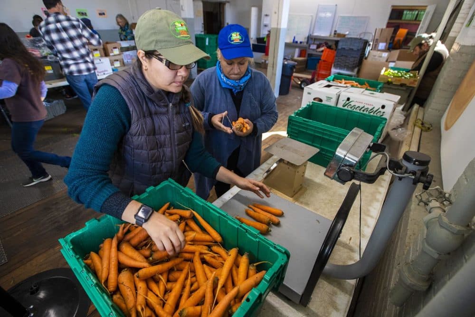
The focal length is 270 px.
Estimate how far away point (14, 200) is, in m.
1.93
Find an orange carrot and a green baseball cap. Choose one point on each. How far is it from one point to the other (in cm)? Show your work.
Orange carrot: at (113, 266), depth ≈ 72.1 cm
Green baseball cap: at (167, 37), depth ≈ 71.9 cm
Difference in the image plane ≈ 62.9 cm
Depth difference = 72.1 - 71.9 = 0.2 cm
Straight-line distance = √(difference in the image plane² + depth difference²) = √(62.9² + 0.2²) = 62.9 cm
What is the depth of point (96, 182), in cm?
71.6
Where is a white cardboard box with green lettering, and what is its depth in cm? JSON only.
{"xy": [368, 102], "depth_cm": 165.4}
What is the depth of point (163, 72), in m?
0.76
